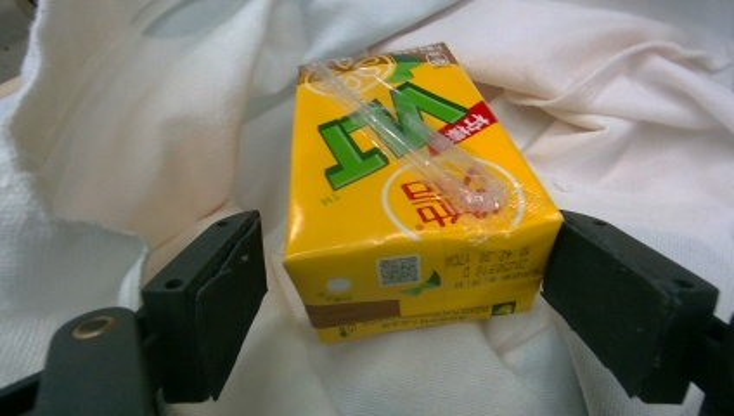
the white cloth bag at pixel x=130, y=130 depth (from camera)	116 millimeters
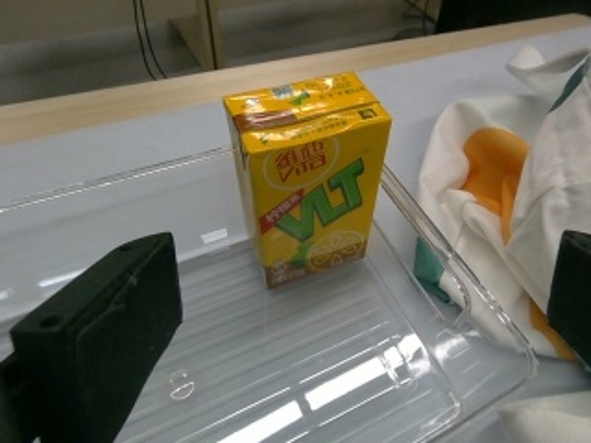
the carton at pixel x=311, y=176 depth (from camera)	179 millimeters
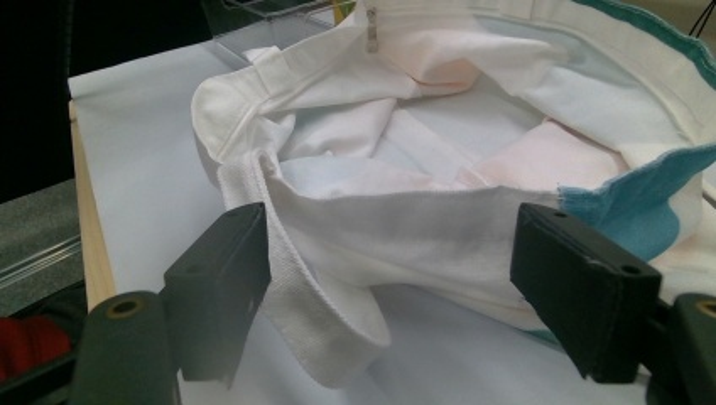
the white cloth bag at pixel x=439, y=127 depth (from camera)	302 millimeters
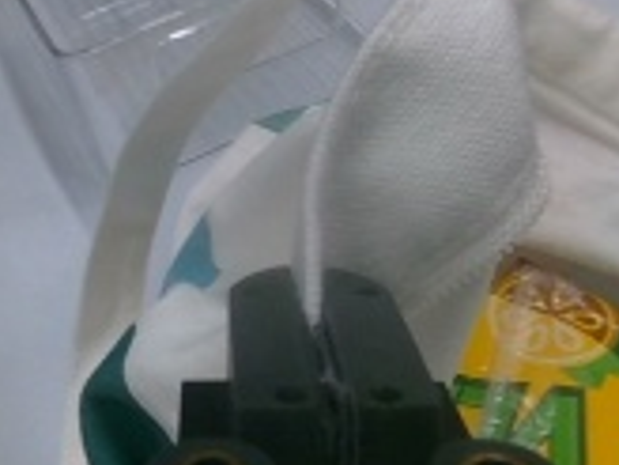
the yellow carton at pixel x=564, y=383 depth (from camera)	230 millimeters
